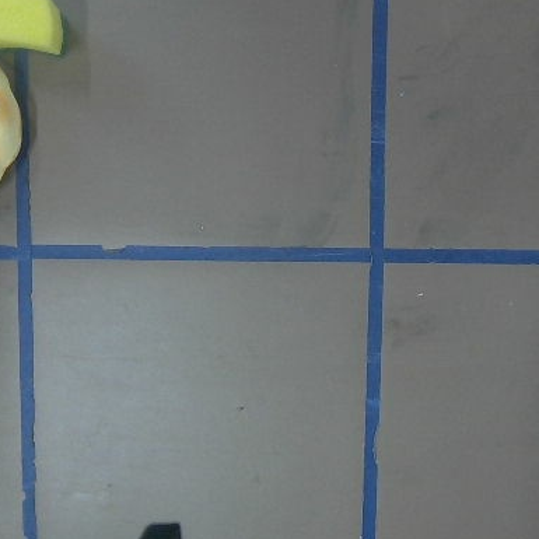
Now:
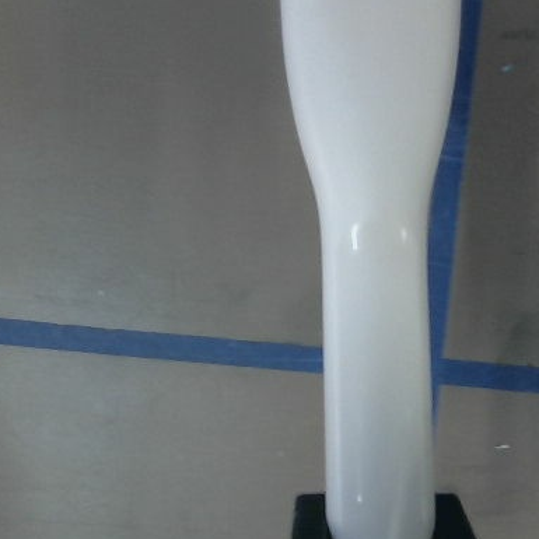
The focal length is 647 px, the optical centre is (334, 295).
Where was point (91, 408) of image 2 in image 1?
[199, 291]
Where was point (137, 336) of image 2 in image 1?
[222, 250]
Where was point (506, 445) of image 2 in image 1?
[424, 295]
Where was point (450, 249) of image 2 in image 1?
[383, 190]
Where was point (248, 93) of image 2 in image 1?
[272, 118]
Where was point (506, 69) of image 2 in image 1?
[402, 95]
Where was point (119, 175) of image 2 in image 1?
[209, 165]
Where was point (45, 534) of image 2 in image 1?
[175, 367]
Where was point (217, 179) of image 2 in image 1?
[259, 163]
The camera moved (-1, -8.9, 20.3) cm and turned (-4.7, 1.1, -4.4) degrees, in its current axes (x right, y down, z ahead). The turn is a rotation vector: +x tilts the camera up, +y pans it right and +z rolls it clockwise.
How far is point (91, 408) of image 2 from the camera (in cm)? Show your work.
Match in image 1: (199, 291)
Lens distortion: small
Corrected for the turn = (199, 291) rotated by (4.7, -1.1, 4.4) degrees = (188, 227)
Parallax in y = 227 - 408 = -181 px
Pixels from centre = 227 - 295 = -68 px
Depth = (focal length * move down - pixels from centre * move ahead) / parallax = (647 * (-8.9) - (-68) * 20.3) / (-181) = (-5758.3 - (-1380.4)) / (-181) = -4377.9 / (-181) = 24.2 cm
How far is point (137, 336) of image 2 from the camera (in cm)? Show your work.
Match in image 1: (222, 250)
Lens distortion: small
Corrected for the turn = (222, 250) rotated by (4.7, -1.1, 4.4) degrees = (214, 187)
Parallax in y = 187 - 336 = -149 px
Pixels from centre = 187 - 295 = -108 px
Depth = (focal length * move down - pixels from centre * move ahead) / parallax = (647 * (-8.9) - (-108) * 20.3) / (-149) = (-5758.3 - (-2192.4)) / (-149) = -3565.9 / (-149) = 23.9 cm
